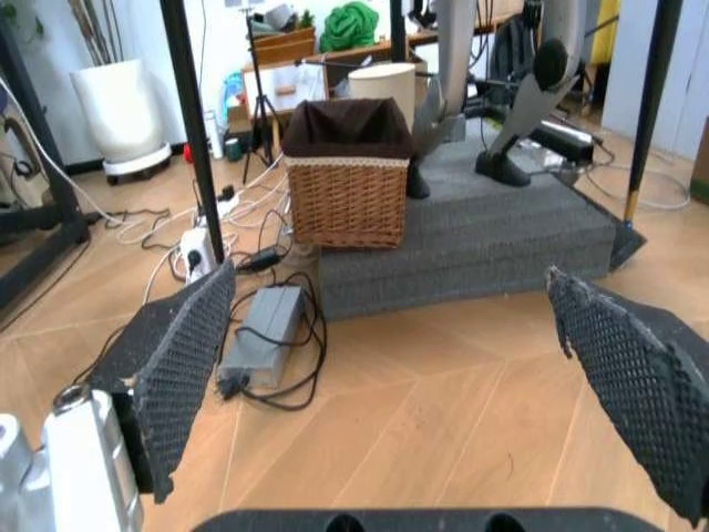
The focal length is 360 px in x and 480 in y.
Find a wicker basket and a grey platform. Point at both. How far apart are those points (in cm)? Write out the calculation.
Wicker basket: pixel (348, 200), depth ≈ 89.7 cm
Grey platform: pixel (483, 237), depth ≈ 93.3 cm
Difference in the image plane ≈ 36.0 cm
Depth difference = 93.3 - 89.7 = 3.6 cm
Straight-line distance = √(difference in the image plane² + depth difference²) = √(36.0² + 3.6²) = 36.2 cm
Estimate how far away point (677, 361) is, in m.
0.078
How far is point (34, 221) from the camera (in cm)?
152.5
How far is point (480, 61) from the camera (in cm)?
230.3
